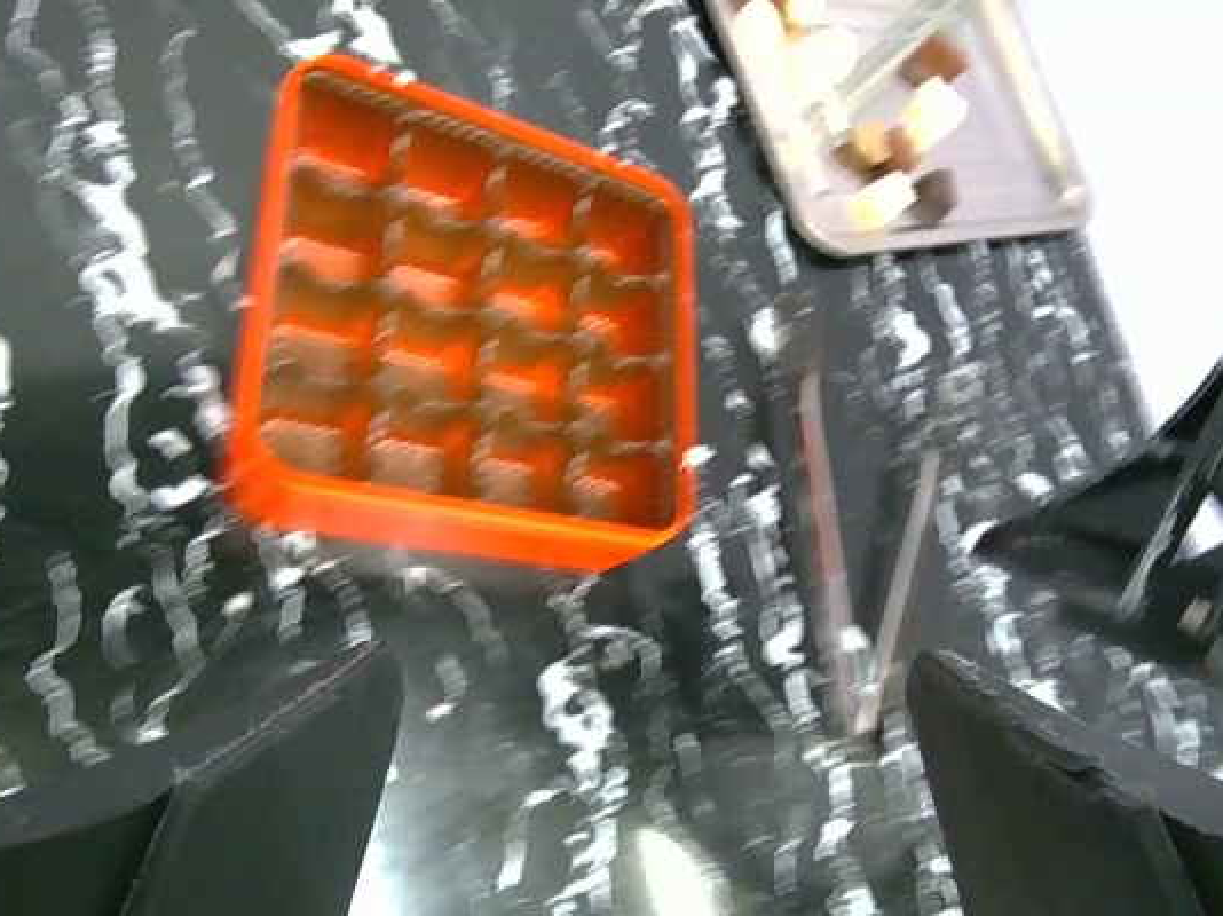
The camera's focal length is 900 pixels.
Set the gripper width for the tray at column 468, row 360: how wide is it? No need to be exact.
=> About 7 inches
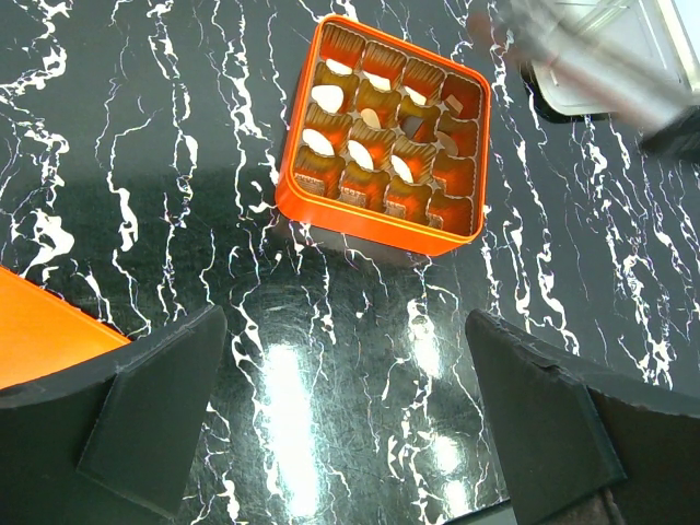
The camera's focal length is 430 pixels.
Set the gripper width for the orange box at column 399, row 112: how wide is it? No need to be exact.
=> About 7 inches
